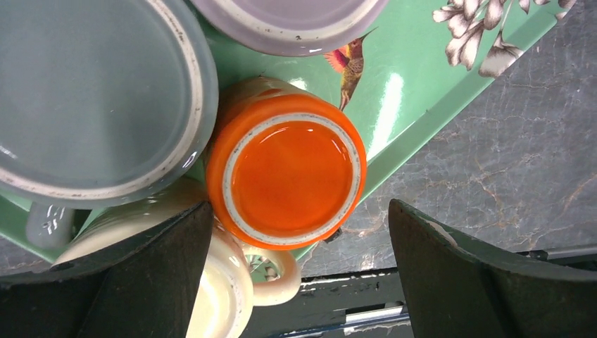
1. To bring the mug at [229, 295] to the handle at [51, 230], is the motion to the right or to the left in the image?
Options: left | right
left
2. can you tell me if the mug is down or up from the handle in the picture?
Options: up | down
down
